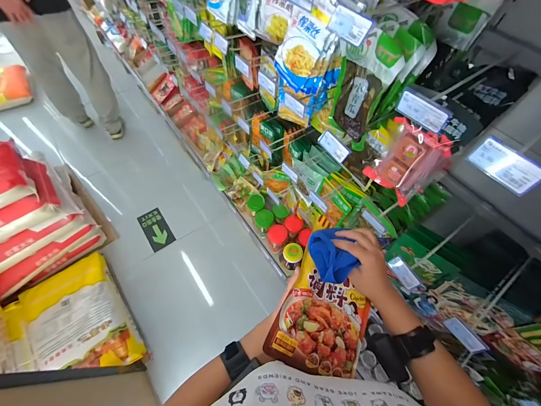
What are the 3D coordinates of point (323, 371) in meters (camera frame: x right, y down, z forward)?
(0.082, 0.261, 0.398)

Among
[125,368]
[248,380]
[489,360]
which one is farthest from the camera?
[125,368]

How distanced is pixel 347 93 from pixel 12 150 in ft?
4.911

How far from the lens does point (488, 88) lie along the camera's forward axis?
51.8 cm

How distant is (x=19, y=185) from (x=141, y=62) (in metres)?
1.686

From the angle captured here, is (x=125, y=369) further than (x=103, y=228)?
No

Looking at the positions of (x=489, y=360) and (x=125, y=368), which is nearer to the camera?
(x=489, y=360)

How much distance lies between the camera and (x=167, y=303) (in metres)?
1.469

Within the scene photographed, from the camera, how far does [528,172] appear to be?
1.054ft

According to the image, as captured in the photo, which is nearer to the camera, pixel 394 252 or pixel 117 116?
pixel 394 252

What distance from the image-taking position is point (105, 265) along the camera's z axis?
1.437 metres

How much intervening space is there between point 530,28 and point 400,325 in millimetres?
637

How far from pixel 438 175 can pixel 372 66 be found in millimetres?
468

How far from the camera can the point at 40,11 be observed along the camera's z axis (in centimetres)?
139.7

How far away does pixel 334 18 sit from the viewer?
1.434 ft

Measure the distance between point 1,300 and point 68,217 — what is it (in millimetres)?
496

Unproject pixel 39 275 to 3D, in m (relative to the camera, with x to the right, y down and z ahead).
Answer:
(-1.249, 0.389, 1.382)

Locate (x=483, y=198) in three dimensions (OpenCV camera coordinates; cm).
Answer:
(60.8, -1.2, 73.2)

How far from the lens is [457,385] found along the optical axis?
374 mm

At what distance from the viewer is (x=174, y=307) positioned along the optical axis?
1465 millimetres

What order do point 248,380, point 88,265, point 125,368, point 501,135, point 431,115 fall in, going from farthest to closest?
point 88,265 → point 125,368 → point 501,135 → point 431,115 → point 248,380

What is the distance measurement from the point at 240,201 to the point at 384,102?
1.054 metres

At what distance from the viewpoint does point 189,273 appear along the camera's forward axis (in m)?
1.548
